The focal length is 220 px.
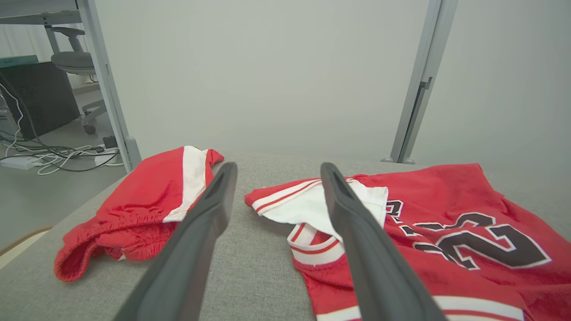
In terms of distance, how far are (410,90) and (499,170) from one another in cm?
41.1

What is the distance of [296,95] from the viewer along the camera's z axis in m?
0.672

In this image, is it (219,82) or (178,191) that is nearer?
(178,191)

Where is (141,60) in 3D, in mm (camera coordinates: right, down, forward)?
(-468, -307, 690)

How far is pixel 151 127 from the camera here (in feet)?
2.618

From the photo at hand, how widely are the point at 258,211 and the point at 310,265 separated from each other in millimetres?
78

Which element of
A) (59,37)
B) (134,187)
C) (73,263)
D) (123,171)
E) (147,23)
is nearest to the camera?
(73,263)

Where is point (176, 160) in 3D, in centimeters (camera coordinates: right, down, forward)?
(-16.9, 0.9, 33.6)

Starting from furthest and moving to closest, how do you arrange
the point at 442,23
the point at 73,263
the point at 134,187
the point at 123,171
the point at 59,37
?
the point at 59,37, the point at 123,171, the point at 442,23, the point at 134,187, the point at 73,263

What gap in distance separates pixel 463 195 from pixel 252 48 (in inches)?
23.67

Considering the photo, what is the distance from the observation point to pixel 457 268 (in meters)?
0.181

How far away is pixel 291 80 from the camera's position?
2.147ft

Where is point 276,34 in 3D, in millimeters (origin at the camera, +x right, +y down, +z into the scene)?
(-27, -336, 605)

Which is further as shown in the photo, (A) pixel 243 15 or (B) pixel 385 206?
(A) pixel 243 15

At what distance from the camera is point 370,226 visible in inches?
2.75

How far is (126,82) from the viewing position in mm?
733

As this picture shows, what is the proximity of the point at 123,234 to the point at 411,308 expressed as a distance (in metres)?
0.252

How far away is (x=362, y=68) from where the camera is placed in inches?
24.15

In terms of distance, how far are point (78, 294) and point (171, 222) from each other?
10.0 cm

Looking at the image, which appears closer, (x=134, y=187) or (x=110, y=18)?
(x=134, y=187)

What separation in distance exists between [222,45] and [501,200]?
700 millimetres

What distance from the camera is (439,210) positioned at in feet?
0.924

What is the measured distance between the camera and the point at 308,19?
0.579 m
